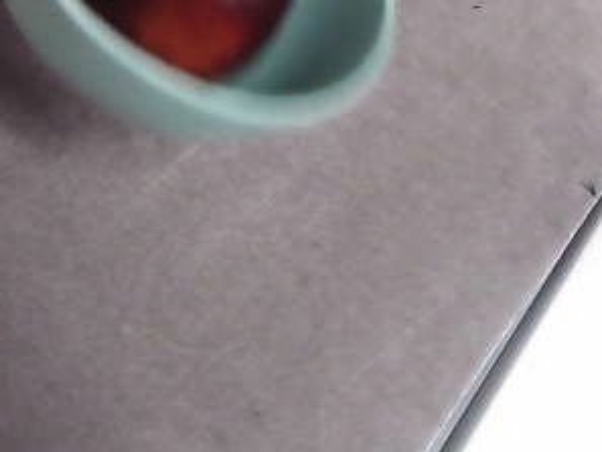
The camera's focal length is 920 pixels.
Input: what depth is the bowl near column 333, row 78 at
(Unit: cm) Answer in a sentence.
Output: It's about 30.5 centimetres away.
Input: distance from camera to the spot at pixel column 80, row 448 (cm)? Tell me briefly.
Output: Looks like 30.2 centimetres.
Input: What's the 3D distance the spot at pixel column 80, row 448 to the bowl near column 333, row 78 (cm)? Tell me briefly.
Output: 14.5 centimetres or so.
